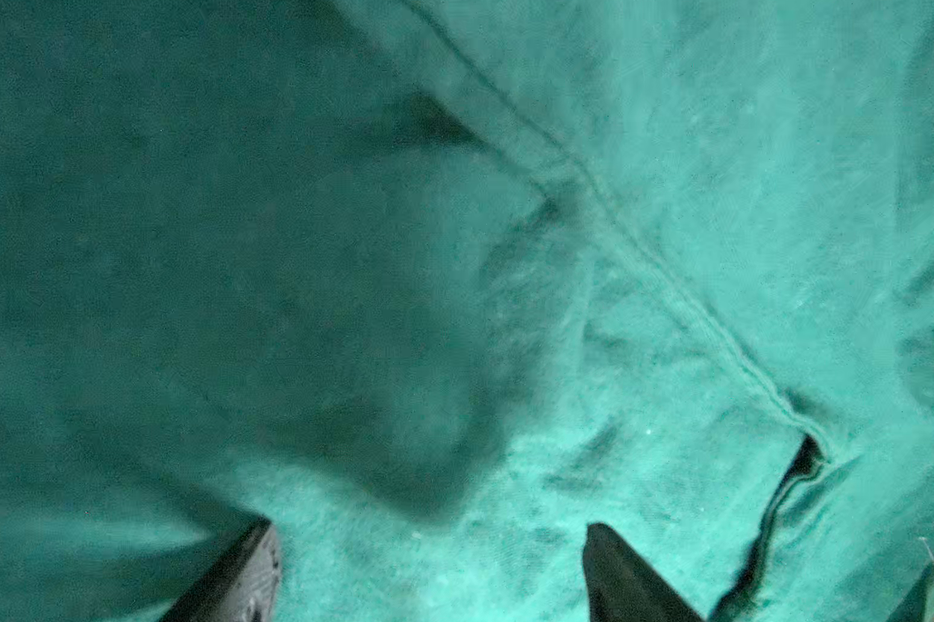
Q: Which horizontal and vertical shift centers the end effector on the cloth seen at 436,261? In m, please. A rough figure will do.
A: 0.00m right, 0.06m up
